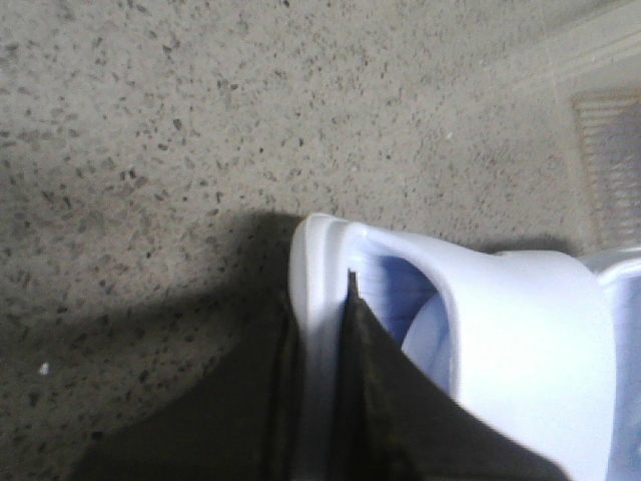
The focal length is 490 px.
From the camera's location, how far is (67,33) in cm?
12.7

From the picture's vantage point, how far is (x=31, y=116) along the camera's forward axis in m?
0.117

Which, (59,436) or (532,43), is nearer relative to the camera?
(59,436)

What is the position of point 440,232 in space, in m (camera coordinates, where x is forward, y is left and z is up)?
(0.228, -0.055, -0.007)

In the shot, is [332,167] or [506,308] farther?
[332,167]

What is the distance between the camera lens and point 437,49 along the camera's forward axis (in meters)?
0.259

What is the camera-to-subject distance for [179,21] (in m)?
0.151

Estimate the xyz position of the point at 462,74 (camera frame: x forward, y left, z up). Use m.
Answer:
(0.273, -0.078, 0.079)

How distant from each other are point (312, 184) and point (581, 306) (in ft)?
0.370

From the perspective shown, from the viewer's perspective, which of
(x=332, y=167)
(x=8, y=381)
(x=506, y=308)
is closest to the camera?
(x=8, y=381)

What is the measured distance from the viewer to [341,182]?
0.614 ft

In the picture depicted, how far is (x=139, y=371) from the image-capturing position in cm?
12.3

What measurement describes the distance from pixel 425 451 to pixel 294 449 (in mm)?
52

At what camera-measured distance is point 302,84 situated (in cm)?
18.3

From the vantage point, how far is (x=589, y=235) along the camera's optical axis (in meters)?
0.363

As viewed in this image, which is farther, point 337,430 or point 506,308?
point 506,308

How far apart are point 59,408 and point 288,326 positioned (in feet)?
0.178

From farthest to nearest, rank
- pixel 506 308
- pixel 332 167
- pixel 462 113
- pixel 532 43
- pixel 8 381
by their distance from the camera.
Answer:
pixel 532 43
pixel 462 113
pixel 332 167
pixel 506 308
pixel 8 381

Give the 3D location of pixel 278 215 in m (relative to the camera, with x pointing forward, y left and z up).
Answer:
(0.163, 0.014, 0.001)

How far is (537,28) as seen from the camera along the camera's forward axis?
37.2cm

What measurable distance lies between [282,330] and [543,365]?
0.362 feet

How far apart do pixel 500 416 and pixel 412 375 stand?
0.093m

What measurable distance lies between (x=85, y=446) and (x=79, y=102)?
0.082 m
